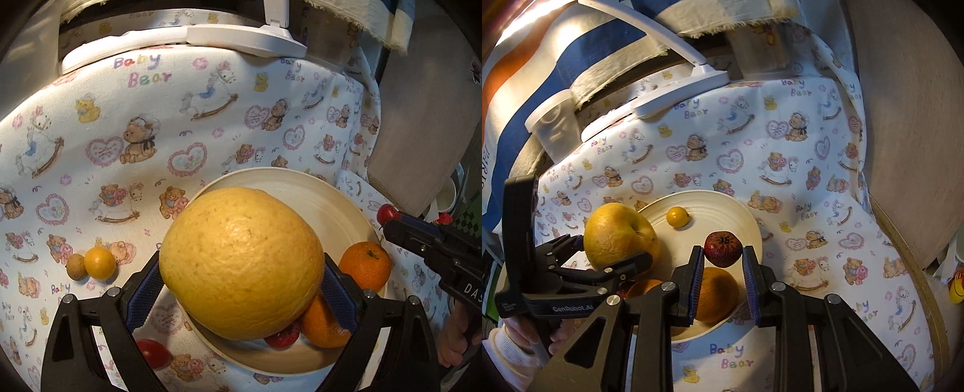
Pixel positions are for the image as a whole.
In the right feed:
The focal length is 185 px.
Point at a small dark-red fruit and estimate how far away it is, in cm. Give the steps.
Location: (723, 249)
Edge pixels: (708, 234), (735, 262)
Size in pixels = sqrt((735 - 708)^2 + (262 - 234)^2) = 39 px
True size: about 2.6 cm
Distance = focal length * true size / size in pixels = 185 * 2.6 / 39 = 12.3 cm
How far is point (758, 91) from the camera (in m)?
0.185
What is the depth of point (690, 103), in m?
0.188
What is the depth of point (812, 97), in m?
0.183
